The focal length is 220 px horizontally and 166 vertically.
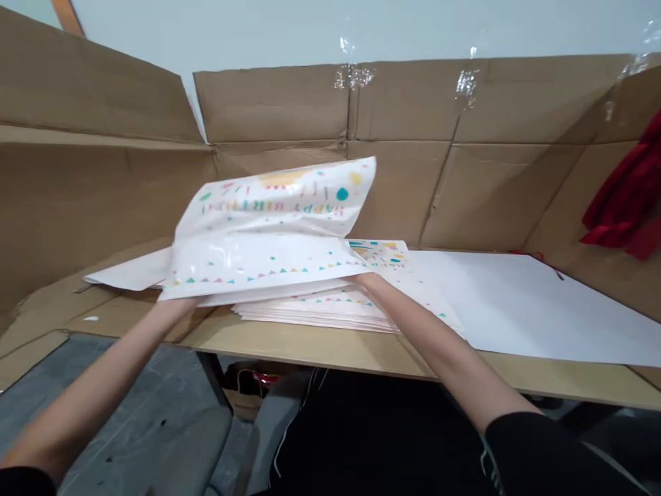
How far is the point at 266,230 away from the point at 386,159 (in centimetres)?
49.6

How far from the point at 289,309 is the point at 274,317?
3.3 cm

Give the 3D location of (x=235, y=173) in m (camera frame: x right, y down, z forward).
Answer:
(-0.329, -0.342, 0.736)

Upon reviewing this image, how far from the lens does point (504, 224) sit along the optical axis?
740 mm

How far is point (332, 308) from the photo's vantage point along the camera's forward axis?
402mm

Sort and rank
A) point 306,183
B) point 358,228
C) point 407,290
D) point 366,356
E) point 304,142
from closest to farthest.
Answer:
point 366,356
point 306,183
point 407,290
point 304,142
point 358,228

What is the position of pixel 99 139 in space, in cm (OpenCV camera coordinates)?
(-51.7, -32.3, 46.6)

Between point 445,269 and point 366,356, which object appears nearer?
point 366,356

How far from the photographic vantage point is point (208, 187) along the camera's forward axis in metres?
0.488

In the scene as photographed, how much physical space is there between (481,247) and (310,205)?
27.30 inches

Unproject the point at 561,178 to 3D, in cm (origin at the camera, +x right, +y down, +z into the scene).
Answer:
(68.0, -27.3, 65.2)

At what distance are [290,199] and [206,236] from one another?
18.9 cm

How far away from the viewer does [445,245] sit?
820mm

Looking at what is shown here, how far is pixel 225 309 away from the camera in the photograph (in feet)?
1.407

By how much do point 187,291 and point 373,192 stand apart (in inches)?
25.98

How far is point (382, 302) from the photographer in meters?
0.362

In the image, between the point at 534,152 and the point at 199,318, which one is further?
the point at 534,152

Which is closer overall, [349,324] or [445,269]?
[349,324]

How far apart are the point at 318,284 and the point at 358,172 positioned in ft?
1.043

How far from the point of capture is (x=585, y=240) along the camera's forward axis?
1.780 ft

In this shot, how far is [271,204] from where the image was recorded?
43.9 centimetres

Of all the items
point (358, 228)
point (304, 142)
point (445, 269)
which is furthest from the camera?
point (358, 228)

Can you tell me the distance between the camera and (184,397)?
881 mm
